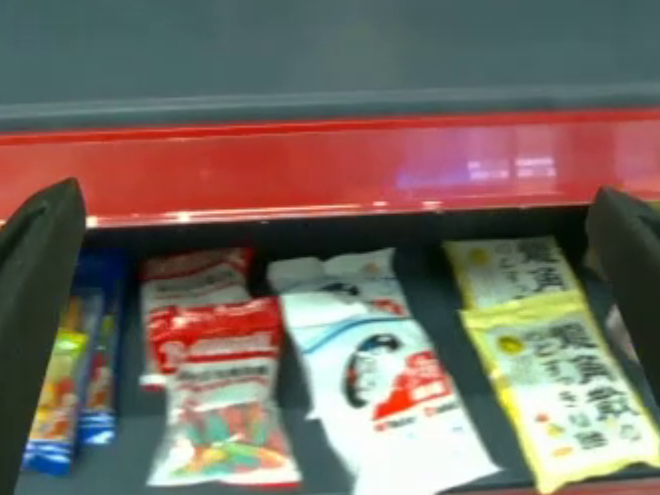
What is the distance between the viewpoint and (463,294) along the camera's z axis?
0.697 meters

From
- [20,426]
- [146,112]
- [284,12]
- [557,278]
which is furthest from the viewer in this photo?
[557,278]

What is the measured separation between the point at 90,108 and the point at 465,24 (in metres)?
0.176

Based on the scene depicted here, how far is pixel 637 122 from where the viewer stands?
0.882 feet

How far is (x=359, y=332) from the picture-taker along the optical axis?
59.0cm

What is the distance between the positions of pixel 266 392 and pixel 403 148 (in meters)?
0.383

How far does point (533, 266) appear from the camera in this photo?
71.8 cm

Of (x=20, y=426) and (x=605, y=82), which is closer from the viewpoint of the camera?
(x=20, y=426)

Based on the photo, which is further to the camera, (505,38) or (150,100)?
(505,38)

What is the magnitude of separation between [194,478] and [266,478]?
60 millimetres

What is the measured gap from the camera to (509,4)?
0.329 metres

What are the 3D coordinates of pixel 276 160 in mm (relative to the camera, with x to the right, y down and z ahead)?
(-21, -34, 255)

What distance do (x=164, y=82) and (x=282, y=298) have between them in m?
0.353

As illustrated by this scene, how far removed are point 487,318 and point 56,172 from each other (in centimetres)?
51.1

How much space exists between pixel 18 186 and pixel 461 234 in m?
0.563

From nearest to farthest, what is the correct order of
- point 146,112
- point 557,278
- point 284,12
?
point 146,112, point 284,12, point 557,278

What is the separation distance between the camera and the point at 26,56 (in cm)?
28.2

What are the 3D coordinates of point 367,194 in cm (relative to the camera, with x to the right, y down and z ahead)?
(1.5, -2.1, 26.4)

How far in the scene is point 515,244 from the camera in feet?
2.418

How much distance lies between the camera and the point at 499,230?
74.9 cm

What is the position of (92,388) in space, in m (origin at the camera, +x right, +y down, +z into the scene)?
(-0.218, 0.130, 0.594)

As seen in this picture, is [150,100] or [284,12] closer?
[150,100]

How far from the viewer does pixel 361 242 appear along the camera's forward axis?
0.734 m
